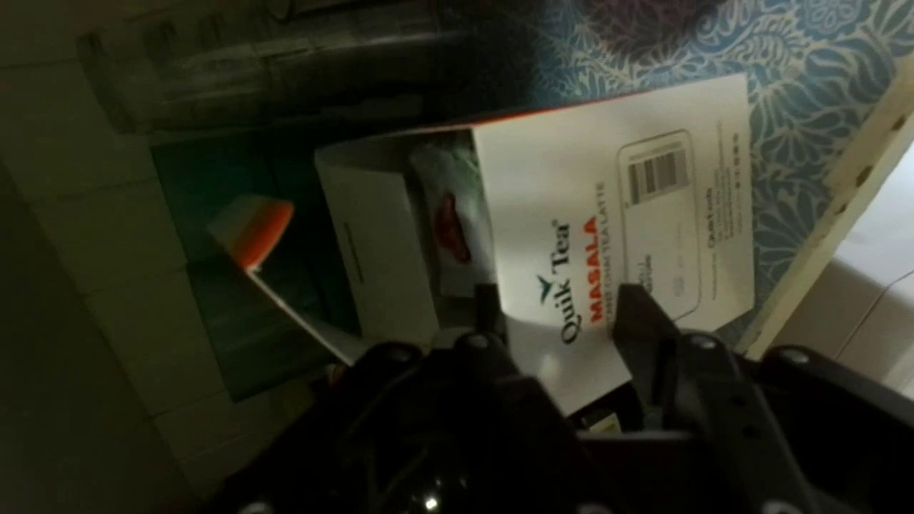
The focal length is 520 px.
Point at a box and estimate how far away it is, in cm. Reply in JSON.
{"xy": [617, 179], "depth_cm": 16.0}
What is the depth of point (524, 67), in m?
0.30
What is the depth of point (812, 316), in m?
0.30
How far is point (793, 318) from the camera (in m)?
0.31
